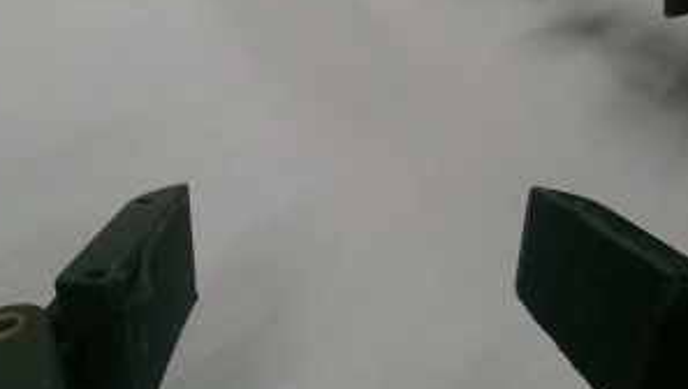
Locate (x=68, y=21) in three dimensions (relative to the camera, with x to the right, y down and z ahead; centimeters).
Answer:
(-11.4, -7.1, 19.9)

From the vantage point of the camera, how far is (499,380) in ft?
0.575

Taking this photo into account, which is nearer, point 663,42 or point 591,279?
point 591,279

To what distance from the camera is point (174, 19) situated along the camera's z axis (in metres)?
0.224

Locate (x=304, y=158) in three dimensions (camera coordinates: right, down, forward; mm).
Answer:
(-16, -14, 203)

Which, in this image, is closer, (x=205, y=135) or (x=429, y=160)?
(x=205, y=135)

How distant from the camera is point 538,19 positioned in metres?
0.358

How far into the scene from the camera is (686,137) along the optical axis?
0.333 meters

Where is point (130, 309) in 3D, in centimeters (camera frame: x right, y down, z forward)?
(-3.0, 1.6, 6.8)

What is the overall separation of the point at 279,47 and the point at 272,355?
5.89 inches

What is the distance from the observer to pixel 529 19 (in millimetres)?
354

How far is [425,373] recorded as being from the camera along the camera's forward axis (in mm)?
166

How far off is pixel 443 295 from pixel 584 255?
10.3 centimetres

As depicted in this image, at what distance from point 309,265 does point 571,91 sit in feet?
0.732

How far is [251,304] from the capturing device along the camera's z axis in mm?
157

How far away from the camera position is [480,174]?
0.238 m

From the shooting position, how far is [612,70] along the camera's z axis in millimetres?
352

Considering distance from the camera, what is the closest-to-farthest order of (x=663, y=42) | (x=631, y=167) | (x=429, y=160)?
(x=429, y=160), (x=631, y=167), (x=663, y=42)

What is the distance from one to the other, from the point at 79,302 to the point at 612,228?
0.083 m

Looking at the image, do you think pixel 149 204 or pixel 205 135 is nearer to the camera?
pixel 149 204

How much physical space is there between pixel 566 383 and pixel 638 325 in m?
0.124

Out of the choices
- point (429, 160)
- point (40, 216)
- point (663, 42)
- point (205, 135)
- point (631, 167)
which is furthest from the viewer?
point (663, 42)

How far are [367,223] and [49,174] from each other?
0.113 metres
